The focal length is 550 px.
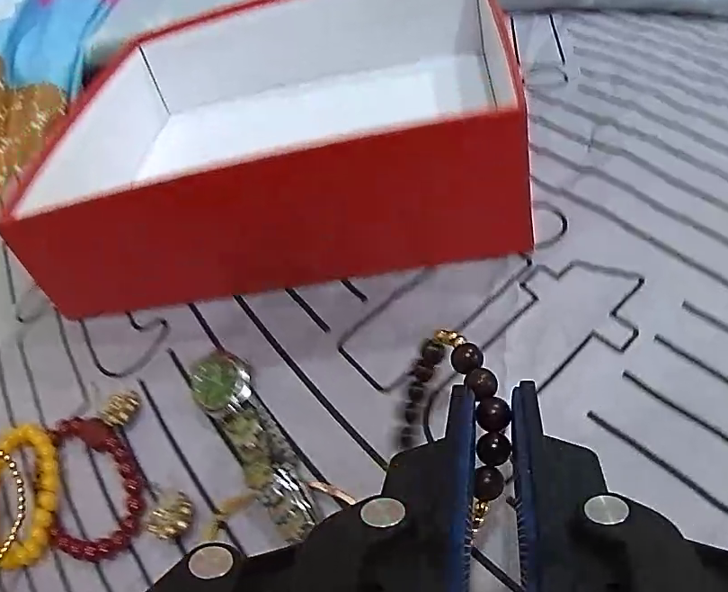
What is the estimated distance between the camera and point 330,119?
0.305m

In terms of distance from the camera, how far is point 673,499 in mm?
136

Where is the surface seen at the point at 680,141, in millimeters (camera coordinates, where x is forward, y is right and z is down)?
(225, 147, -73)

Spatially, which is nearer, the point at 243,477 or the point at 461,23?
the point at 243,477

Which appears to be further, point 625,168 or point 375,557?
point 625,168

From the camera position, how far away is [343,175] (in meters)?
0.181

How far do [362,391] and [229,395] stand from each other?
0.162ft

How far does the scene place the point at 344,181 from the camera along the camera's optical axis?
18.3 cm

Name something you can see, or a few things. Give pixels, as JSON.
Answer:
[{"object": "dark bead bracelet", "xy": [482, 381]}]

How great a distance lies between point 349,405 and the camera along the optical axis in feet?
0.622

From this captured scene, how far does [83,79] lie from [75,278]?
35.4cm

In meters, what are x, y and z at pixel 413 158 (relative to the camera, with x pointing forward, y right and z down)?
(0.175, 0.015, -0.044)

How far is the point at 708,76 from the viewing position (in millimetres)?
253

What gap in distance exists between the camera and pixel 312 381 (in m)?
0.200

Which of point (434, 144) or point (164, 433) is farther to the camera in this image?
point (164, 433)

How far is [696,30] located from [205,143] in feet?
1.070

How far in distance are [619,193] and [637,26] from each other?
175mm

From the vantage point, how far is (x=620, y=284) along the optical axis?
0.188 metres
